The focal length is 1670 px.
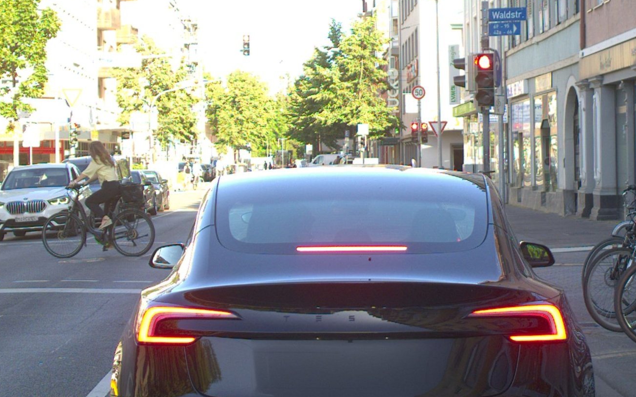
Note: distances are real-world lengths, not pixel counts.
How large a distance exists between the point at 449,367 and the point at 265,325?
66cm

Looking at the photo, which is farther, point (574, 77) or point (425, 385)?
point (574, 77)

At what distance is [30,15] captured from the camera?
52.3 m

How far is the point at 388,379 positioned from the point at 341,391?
17cm

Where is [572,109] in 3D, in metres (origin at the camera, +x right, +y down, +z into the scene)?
(6.69, -2.33, 43.74)

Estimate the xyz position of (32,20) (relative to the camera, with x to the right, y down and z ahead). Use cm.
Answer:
(-889, -552, 5214)

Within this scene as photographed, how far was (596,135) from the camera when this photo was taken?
39170 millimetres

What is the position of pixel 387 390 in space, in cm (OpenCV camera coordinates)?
(24, 66, 575)

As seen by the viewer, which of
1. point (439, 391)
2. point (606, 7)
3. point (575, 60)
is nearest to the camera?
point (439, 391)

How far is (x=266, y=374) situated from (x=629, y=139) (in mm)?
32276

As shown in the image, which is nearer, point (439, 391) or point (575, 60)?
point (439, 391)

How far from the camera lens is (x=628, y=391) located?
10722 mm

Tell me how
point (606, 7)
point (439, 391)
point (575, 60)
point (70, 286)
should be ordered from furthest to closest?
1. point (575, 60)
2. point (606, 7)
3. point (70, 286)
4. point (439, 391)

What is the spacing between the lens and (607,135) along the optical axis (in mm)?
38862

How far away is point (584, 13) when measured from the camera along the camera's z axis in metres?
41.9

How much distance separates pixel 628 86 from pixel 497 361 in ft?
105

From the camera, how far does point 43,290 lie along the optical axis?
19097 millimetres

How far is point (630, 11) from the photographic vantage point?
117 ft

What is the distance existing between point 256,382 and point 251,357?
224 mm

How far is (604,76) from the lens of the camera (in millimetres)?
37374

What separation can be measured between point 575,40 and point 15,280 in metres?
25.0

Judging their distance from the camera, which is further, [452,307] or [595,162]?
[595,162]

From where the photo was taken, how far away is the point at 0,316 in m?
16.1
